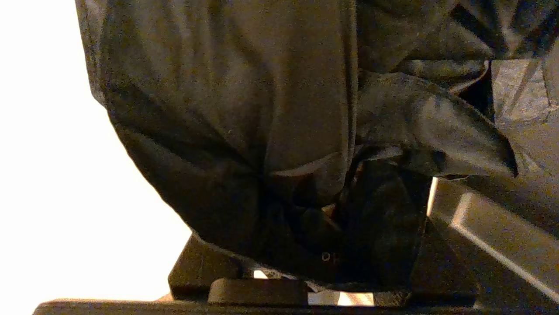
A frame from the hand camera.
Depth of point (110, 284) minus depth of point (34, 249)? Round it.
0.13 m.
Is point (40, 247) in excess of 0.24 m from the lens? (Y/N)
Y.
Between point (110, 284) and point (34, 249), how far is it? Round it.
0.19 m.
